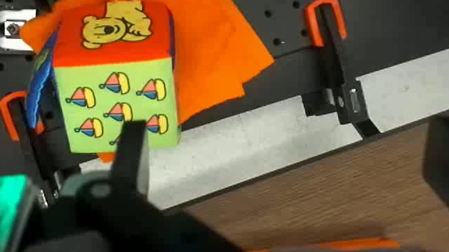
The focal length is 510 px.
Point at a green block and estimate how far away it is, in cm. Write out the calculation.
Location: (118, 93)
Edge pixels: (62, 111), (176, 101)
Span in the image = √((176 - 62)² + (111 - 101)²) = 114 px
True span ≈ 8.2 cm
Distance = focal length × true span / span in the image = 510 × 8.2 / 114 = 36.7 cm
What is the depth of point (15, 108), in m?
0.434
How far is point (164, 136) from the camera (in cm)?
36.6
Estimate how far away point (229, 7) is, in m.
0.452
